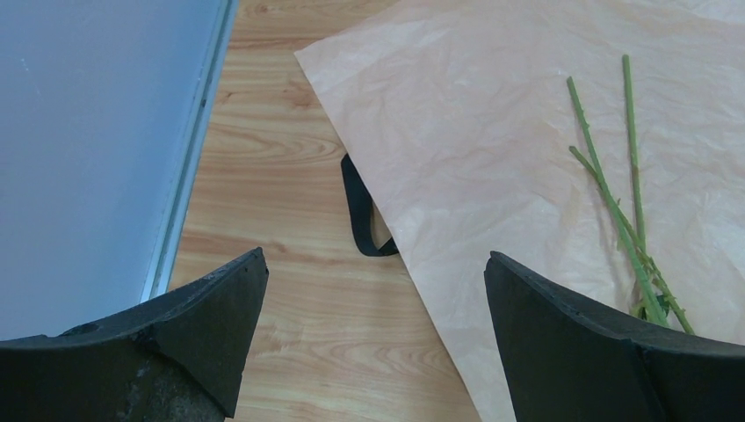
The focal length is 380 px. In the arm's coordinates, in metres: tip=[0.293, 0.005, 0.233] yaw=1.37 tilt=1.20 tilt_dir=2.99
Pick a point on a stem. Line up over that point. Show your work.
Stem: pixel (655, 312)
Spot straight below the gripper: (405, 303)
Error right in the picture ≈ 0.213 m
Error up in the picture ≈ -0.009 m
Picture right, in the arm's axes = (cos(yaw), sin(yaw)) = (cos(1.37), sin(1.37)) = (0.199, 0.980)
Picture up, in the arm's axes = (-sin(yaw), cos(yaw)) = (-0.980, 0.199)
Move = error right * picture right + error up * picture up = 0.213 * (0.199, 0.980) + (-0.009) * (-0.980, 0.199) = (0.051, 0.207) m
New position = tip + move = (0.293, 0.005) + (0.051, 0.207) = (0.344, 0.212) m
Length of the move = sqrt(0.051^2 + 0.207^2) = 0.213 m
Already lined up (within 0.02 m)? 0.213 >= 0.02, so no
